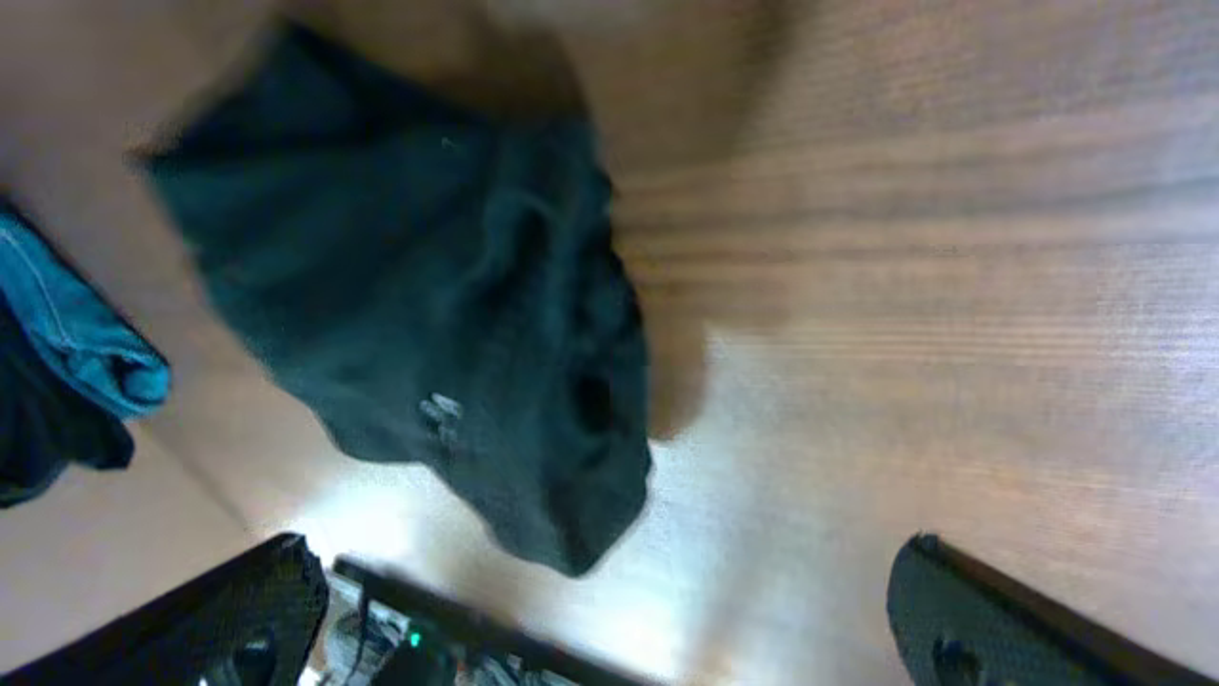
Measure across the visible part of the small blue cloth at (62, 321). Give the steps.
Physical size ≈ 6.7 cm
Edge pixels: (36, 349), (92, 292)
Size in pixels = √((92 - 36)² + (349 - 292)²) = 80 px
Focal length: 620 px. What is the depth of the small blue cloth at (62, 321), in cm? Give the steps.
Distance from the camera = focal length × physical size / size in pixels = 620 × 6.7 / 80 = 51.9 cm
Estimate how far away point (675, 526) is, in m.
0.272
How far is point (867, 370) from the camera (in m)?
0.168
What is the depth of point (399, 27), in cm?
18.1
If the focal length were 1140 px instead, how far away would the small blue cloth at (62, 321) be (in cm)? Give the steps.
Distance from the camera = focal length × physical size / size in pixels = 1140 × 6.7 / 80 = 95.5 cm
